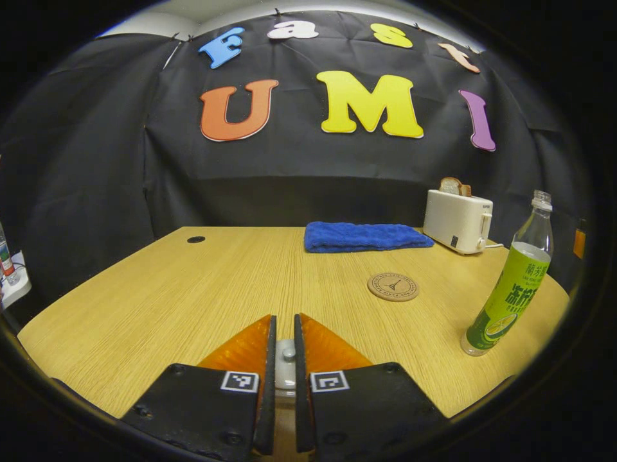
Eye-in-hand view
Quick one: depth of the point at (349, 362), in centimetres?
8.3cm

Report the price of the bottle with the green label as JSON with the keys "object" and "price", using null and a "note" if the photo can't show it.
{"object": "bottle with green label", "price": null, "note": "The price can't be told from the photo."}

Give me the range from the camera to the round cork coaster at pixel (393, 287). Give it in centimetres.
29.5cm

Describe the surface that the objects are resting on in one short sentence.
The objects are on a light wood-grain table in front of a black curtain.

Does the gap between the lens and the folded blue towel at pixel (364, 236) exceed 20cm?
yes

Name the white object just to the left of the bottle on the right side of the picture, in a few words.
A toaster with bread in it

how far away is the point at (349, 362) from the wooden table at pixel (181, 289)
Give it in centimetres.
29.7cm

